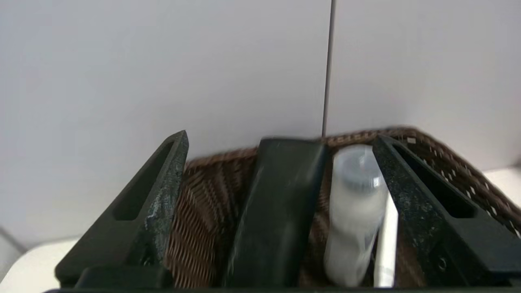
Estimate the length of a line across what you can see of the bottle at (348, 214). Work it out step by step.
Physical span ≈ 4.0 cm
Endpoints: (329, 213), (383, 218)
Span in the image = √((383 − 329)² + (218 − 213)²) = 54 px
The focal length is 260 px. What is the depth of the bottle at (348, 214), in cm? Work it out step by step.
Distance = focal length × physical span / span in the image = 260 × 4.0 / 54 = 19.3 cm
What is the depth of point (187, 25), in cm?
21.7
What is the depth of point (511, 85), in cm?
30.4
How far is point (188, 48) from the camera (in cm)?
22.8
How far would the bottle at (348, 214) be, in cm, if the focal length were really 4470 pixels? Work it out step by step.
Distance = focal length × physical span / span in the image = 4470 × 4.0 / 54 = 331.1 cm
